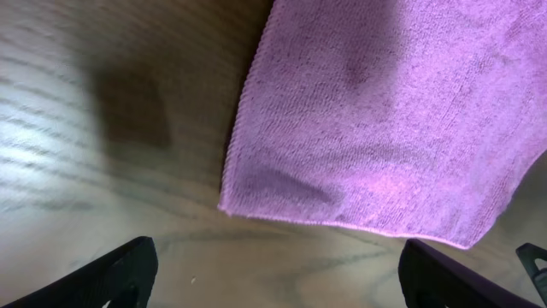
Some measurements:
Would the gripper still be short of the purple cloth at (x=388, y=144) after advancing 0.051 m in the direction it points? Yes
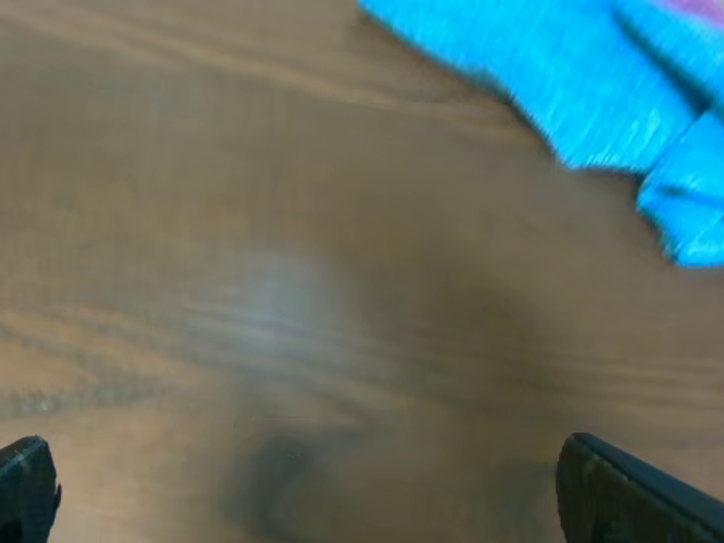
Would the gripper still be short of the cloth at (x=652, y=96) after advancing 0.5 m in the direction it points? No
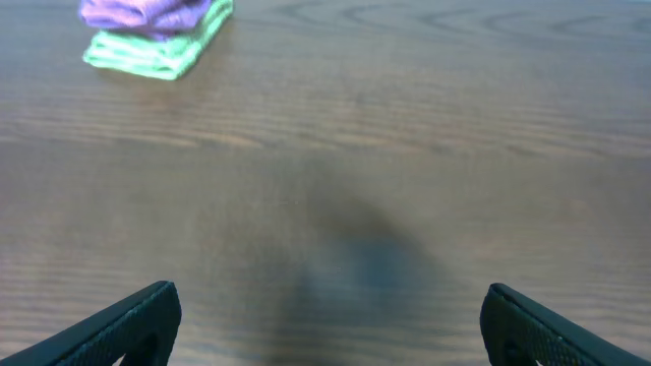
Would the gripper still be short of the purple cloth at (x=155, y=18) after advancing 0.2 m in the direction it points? Yes
